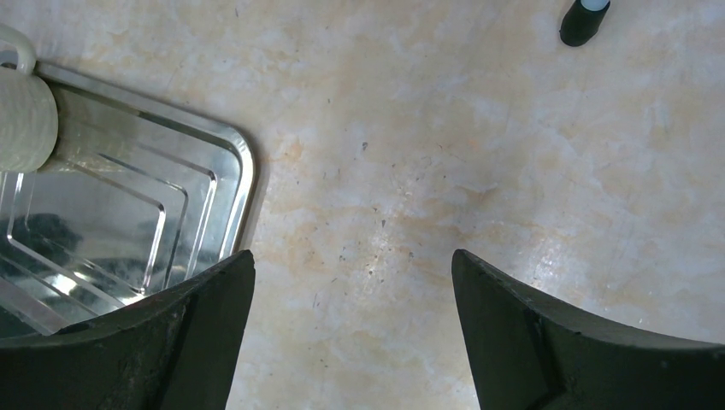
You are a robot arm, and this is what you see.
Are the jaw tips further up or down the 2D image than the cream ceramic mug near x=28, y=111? down
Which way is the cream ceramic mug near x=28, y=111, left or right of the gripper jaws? left
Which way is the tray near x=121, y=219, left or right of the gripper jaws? left
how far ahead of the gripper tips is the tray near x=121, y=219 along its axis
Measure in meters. about 0.132 meters
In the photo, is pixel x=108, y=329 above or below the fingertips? below
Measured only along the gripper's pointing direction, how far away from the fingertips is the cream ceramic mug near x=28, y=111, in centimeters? about 21.1 centimeters
